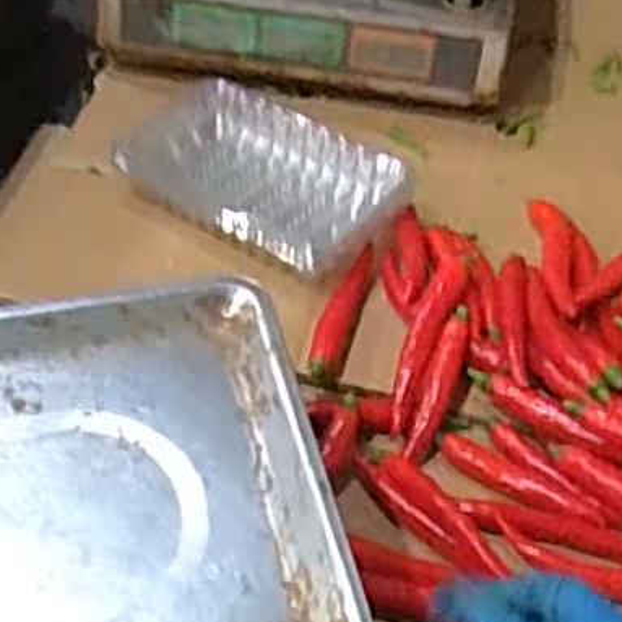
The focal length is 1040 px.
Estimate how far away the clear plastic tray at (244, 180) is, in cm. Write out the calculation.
Edge pixels: (145, 119), (377, 233)
Actual span ≈ 18.1 cm
Span in pixels = √((377 − 145)² + (233 − 119)²) = 258 px
Depth = focal length × actual span ÷ span in pixels = 1040 × 18.1 ÷ 258 = 73.0 cm
